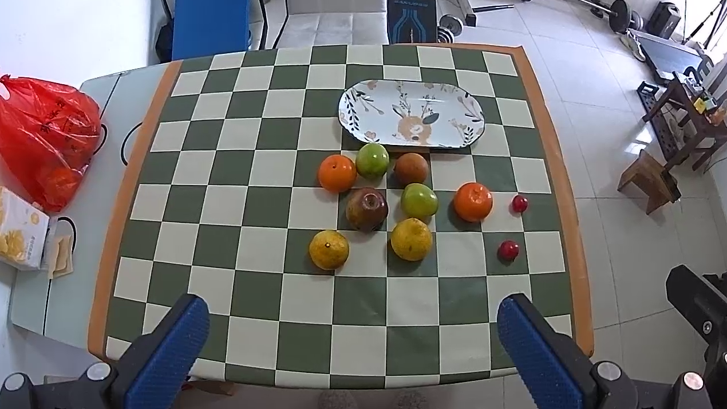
[request] Which is the more faraway one, the brown fruit or the weight bench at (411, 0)?
[reply] the weight bench
[request] What's the camera depth reading for the empty oval patterned plate?
[reply] 666 mm
[request] How far into the scene is the wooden stool, counting from the camera?
[reply] 1235 mm
[request] Do you know how wide the dark red apple is?
[reply] 65 mm
[request] Tell me the distance from the camera to the green-and-white checked table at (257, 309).
[reply] 514 mm
